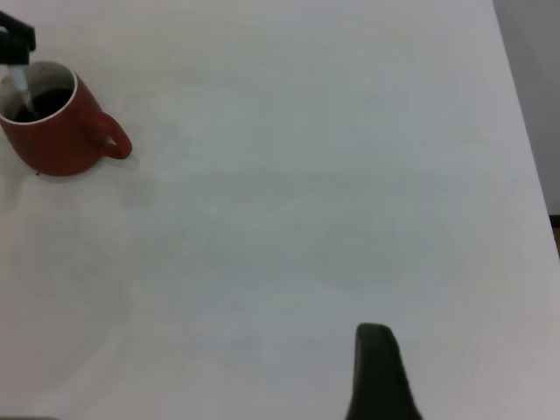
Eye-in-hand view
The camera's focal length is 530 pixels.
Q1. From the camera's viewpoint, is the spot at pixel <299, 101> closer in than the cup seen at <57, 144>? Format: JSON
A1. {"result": false}

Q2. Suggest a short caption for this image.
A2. A dark red mug near the corner of a nearly bare white table.

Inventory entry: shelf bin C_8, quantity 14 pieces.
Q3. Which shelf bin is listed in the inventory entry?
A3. Bin C_8

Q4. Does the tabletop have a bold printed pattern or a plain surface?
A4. It has a plain, pale surface with soft, blurry reflections.

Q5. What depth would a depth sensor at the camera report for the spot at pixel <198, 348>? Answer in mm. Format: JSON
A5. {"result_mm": 466}

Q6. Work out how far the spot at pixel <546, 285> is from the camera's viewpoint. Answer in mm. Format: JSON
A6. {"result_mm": 497}

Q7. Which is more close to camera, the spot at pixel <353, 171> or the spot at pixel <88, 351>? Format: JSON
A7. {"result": "spot at pixel <88, 351>"}

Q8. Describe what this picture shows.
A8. A dark red mug with something pale sticking into it sits at the upper left of a mostly empty white table, with dark parts poking in at the left and bottom edges.

